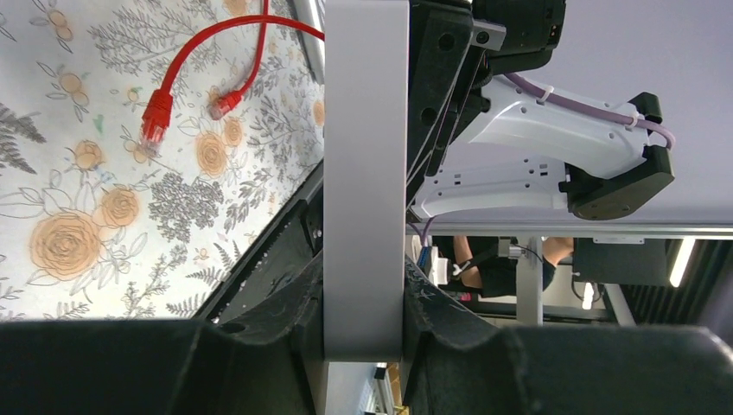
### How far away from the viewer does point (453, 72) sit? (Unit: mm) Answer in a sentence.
The estimated depth of point (453, 72) from the camera is 174 millimetres.

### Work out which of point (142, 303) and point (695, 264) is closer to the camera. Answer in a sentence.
Checking point (142, 303) against point (695, 264), the one with less depth is point (142, 303).

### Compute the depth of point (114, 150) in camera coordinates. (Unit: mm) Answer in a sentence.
In this image, the depth of point (114, 150) is roughly 252 millimetres.

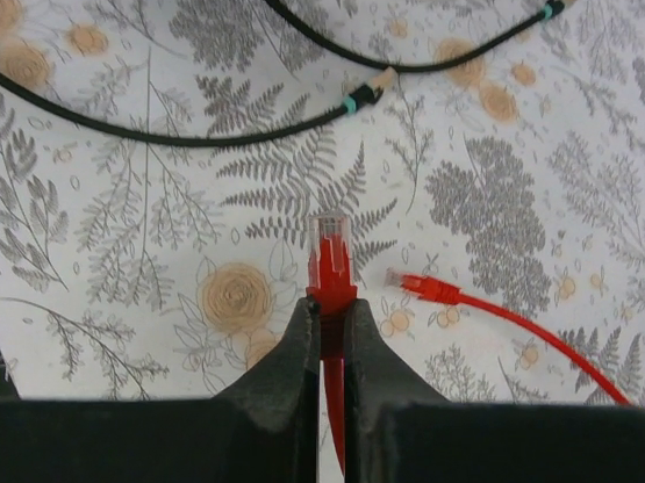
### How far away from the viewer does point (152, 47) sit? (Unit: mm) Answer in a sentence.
The estimated depth of point (152, 47) from the camera is 307 millimetres.

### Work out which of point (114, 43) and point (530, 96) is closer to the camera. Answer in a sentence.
Checking point (114, 43) against point (530, 96), the one with less depth is point (114, 43).

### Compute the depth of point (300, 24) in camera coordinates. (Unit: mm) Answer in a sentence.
In this image, the depth of point (300, 24) is roughly 333 millimetres.

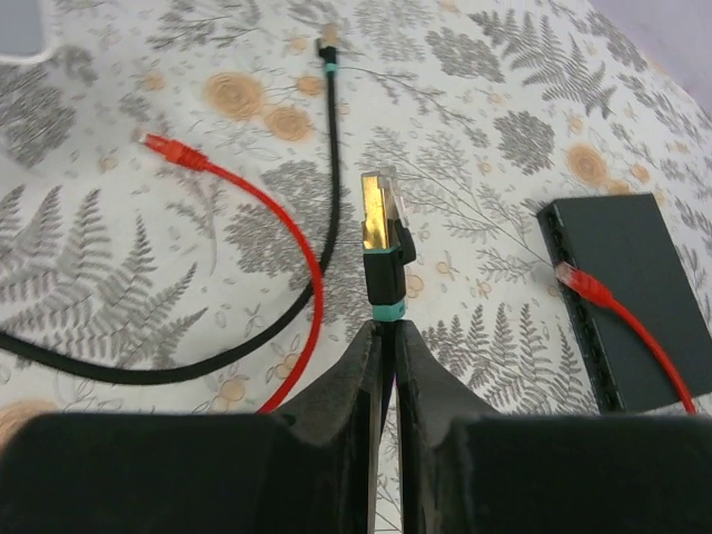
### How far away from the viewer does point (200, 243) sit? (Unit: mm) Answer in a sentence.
The estimated depth of point (200, 243) from the camera is 297 millimetres.

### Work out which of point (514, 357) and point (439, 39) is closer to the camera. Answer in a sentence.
Checking point (514, 357) against point (439, 39), the one with less depth is point (514, 357).

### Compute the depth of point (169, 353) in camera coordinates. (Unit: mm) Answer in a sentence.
In this image, the depth of point (169, 353) is roughly 271 millimetres.

